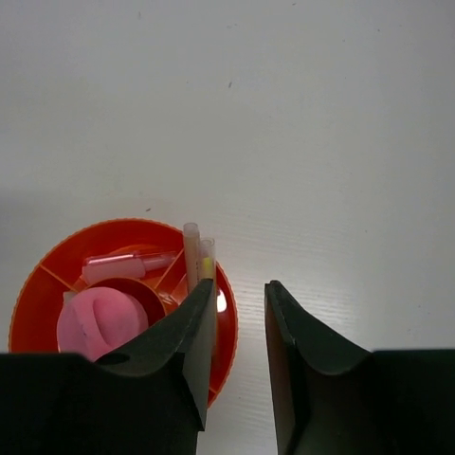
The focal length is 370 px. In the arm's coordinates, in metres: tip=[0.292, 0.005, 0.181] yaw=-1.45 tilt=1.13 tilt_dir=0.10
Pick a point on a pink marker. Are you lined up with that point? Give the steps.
Pink marker: pixel (128, 264)
Spot straight below the gripper: (233, 306)
Error right in the image: about -0.077 m
Error up in the image: about 0.031 m
Image right, in the arm's axes = (cos(yaw), sin(yaw)) = (cos(-1.45), sin(-1.45)) = (0.121, -0.993)
Image up, in the arm's axes = (-sin(yaw), cos(yaw)) = (0.993, 0.121)
Move = error right * image right + error up * image up = -0.077 * (0.121, -0.993) + 0.031 * (0.993, 0.121) = (0.021, 0.080) m
New position = tip + move = (0.292, 0.005) + (0.021, 0.080) = (0.313, 0.085) m
Distance to move = sqrt(0.021^2 + 0.080^2) = 0.083 m
Lined up (within 0.02 m)? 0.083 >= 0.02, so no
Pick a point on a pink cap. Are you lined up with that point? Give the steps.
Pink cap: pixel (100, 318)
Spot straight below the gripper: (233, 306)
Error right in the image: about -0.067 m
Error up in the image: about -0.010 m
Image right, in the arm's axes = (cos(yaw), sin(yaw)) = (cos(-1.45), sin(-1.45)) = (0.121, -0.993)
Image up, in the arm's axes = (-sin(yaw), cos(yaw)) = (0.993, 0.121)
Move = error right * image right + error up * image up = -0.067 * (0.121, -0.993) + (-0.010) * (0.993, 0.121) = (-0.018, 0.065) m
New position = tip + move = (0.292, 0.005) + (-0.018, 0.065) = (0.274, 0.070) m
Distance to move = sqrt((-0.018)^2 + 0.065^2) = 0.067 m
Lined up (within 0.02 m)? 0.067 >= 0.02, so no
